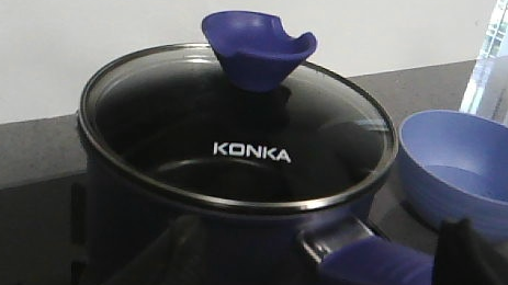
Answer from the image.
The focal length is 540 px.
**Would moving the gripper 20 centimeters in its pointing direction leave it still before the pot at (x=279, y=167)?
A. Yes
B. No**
B

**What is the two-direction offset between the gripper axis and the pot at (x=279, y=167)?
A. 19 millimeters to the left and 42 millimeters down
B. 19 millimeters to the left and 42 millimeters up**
A

